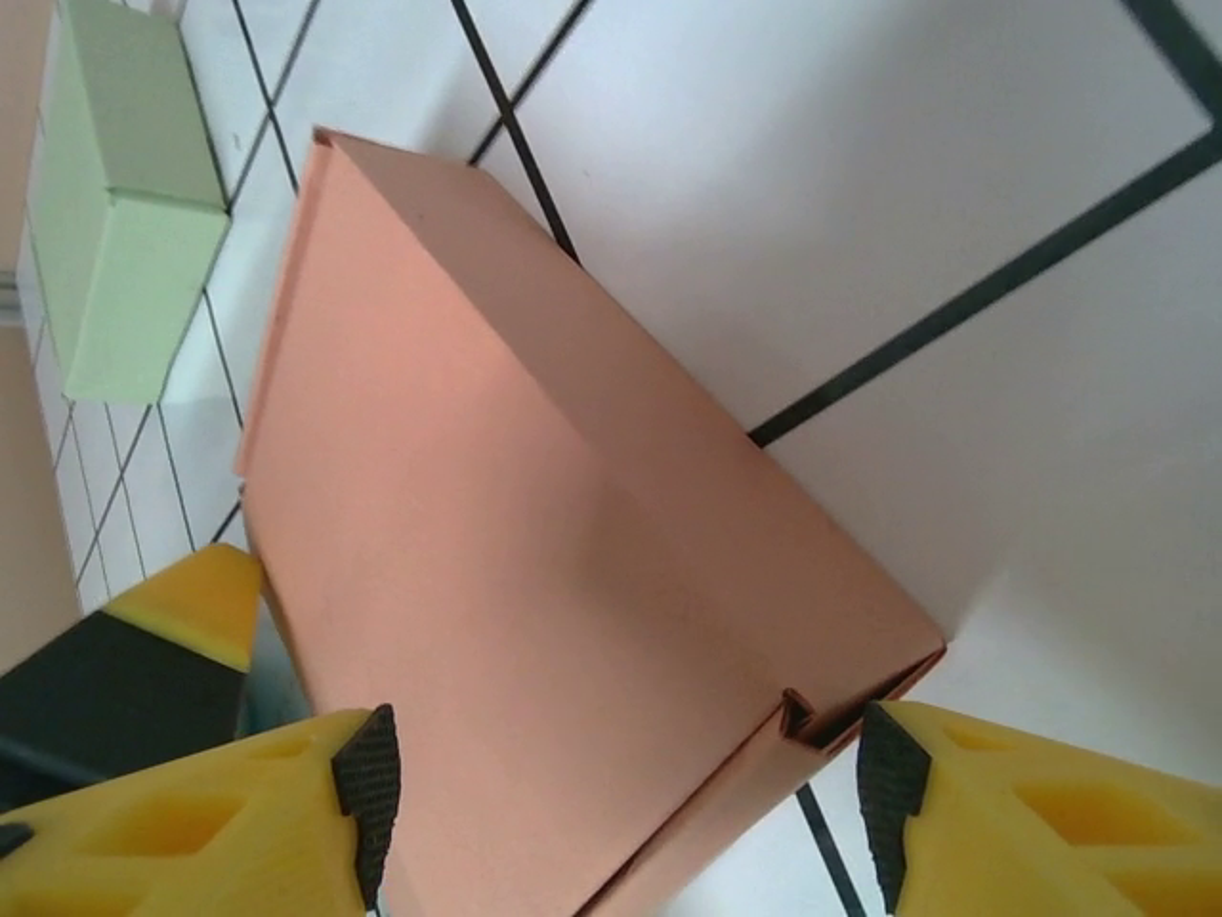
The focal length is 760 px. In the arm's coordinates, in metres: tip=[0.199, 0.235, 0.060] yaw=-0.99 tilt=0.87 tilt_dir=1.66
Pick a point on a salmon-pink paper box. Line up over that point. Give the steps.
Salmon-pink paper box: pixel (524, 539)
Where the gripper would land: (687, 717)
Error right in the image ~ -0.035 m
Error up in the image ~ 0.020 m
Image right, in the arm's axes = (cos(yaw), sin(yaw)) = (cos(-0.99), sin(-0.99)) = (0.549, -0.836)
Image up, in the arm's axes = (-sin(yaw), cos(yaw)) = (0.836, 0.549)
Move = error right * image right + error up * image up = -0.035 * (0.549, -0.836) + 0.020 * (0.836, 0.549) = (-0.002, 0.040) m
Target = tip + move = (0.199, 0.235) + (-0.002, 0.040) = (0.197, 0.275) m
Distance to move = sqrt((-0.002)**2 + 0.040**2) = 0.040 m
Lined up already (within 0.02 m)? 0.040 >= 0.02, so no
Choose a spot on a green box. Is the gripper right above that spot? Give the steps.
Green box: pixel (128, 220)
Where the gripper would land: (687, 717)
Error right in the image ~ -0.273 m
Error up in the image ~ 0.113 m
Image right, in the arm's axes = (cos(yaw), sin(yaw)) = (cos(-0.99), sin(-0.99)) = (0.549, -0.836)
Image up, in the arm's axes = (-sin(yaw), cos(yaw)) = (0.836, 0.549)
Move = error right * image right + error up * image up = -0.273 * (0.549, -0.836) + 0.113 * (0.836, 0.549) = (-0.055, 0.290) m
Target = tip + move = (0.199, 0.235) + (-0.055, 0.290) = (0.144, 0.525) m
Distance to move = sqrt((-0.055)**2 + 0.290**2) = 0.295 m
Lined up (within 0.02 m)? 0.295 >= 0.02, so no
